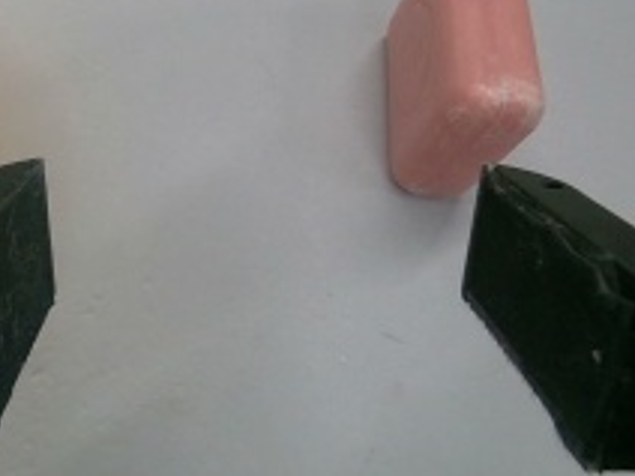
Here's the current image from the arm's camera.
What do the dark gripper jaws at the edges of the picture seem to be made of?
Black plastic or rubber

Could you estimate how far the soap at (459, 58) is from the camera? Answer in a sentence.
The z-distance from the camera to the soap at (459, 58) is 19.4cm.

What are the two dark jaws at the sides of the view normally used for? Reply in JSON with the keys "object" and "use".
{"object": "gripper jaws", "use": "grasping and holding objects"}

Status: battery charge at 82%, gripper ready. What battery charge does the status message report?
82%

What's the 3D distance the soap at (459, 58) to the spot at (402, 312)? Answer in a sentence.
The distance from the soap at (459, 58) to the spot at (402, 312) is 7.9cm.

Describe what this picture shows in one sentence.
A pink block with rounded edges and a pale worn corner rests on a light grey surface, with two dark gripper jaws at the left and right edges.

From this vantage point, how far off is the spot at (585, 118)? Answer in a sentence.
From where the picture was taken, the spot at (585, 118) is about 27.1cm away.

